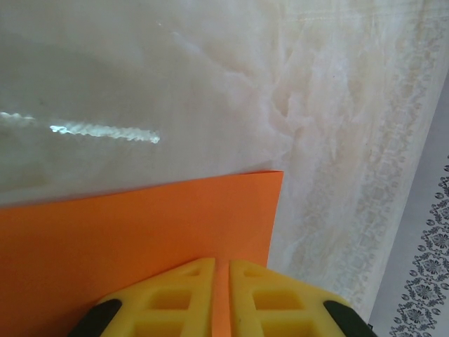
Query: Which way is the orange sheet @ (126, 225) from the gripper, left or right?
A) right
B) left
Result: B
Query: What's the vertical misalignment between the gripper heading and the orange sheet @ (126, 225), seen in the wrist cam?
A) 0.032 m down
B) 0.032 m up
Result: B
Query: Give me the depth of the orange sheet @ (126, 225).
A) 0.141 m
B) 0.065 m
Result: B
